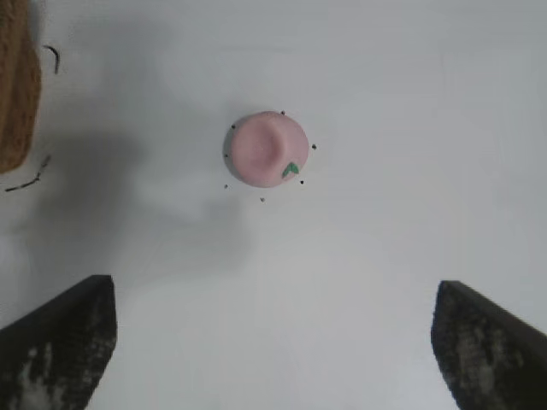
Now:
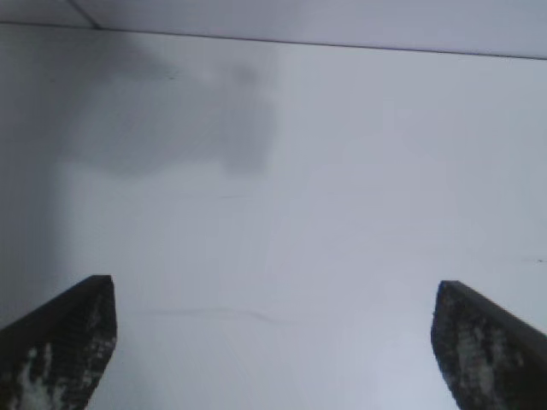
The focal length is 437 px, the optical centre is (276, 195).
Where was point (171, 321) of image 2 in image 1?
out of view
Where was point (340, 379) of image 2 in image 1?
[366, 14]
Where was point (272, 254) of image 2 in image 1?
out of view
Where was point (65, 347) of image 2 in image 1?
on the gripper
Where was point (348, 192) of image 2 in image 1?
out of view
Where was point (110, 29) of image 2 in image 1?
out of view
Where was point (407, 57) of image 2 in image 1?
out of view
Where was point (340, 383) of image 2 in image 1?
[366, 18]
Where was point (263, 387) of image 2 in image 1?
[290, 24]
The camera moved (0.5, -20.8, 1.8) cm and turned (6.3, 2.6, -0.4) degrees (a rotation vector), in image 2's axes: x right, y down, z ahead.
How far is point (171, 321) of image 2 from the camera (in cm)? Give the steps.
Match in image 1: out of view, so can't triangulate
Depth by eye: about 29.4 cm
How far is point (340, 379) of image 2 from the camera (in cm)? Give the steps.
Match in image 1: (366, 14)
Lens distortion: small
With the camera's turn undone = (366, 14) rotated by (-6.3, -2.6, 0.4) degrees = (344, 70)
Shift in y = 70 - 379 = -309 px
Pixels from centre = 70 - 195 = -125 px
Depth = (focal length * move down - pixels from centre * move ahead) / shift = (437 * (-20.8) - (-125) * 1.8) / (-309) = (-9089.6 - (-225)) / (-309) = -8864.6 / (-309) = 28.7 cm
